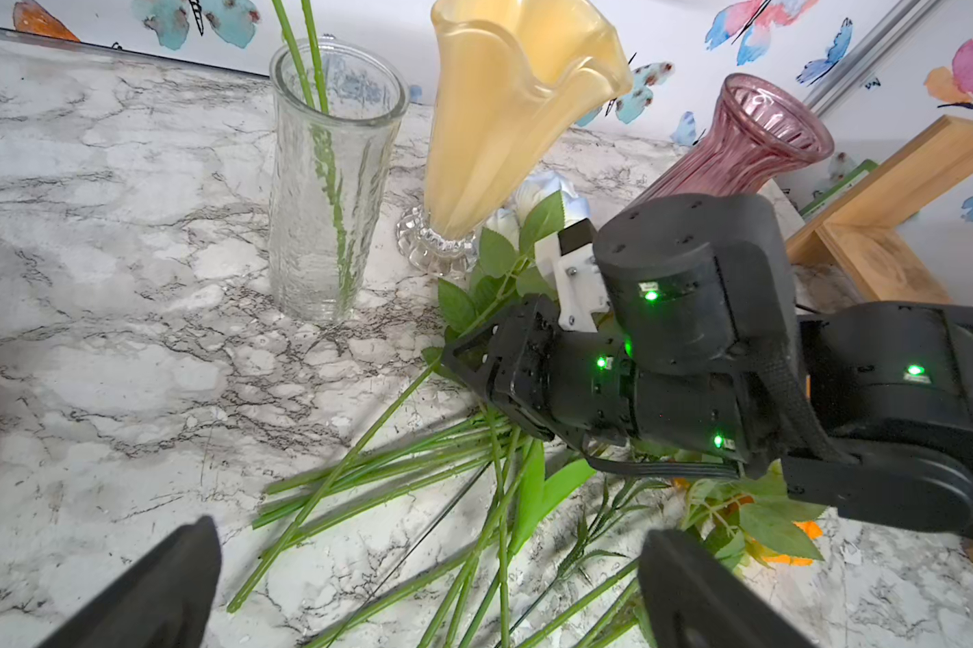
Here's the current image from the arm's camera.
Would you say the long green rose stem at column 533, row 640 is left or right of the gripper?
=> right
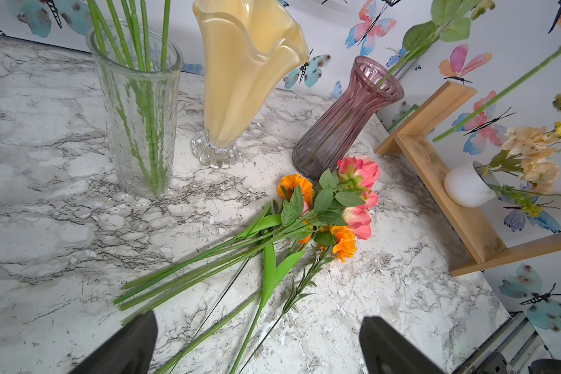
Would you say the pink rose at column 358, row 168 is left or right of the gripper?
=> right
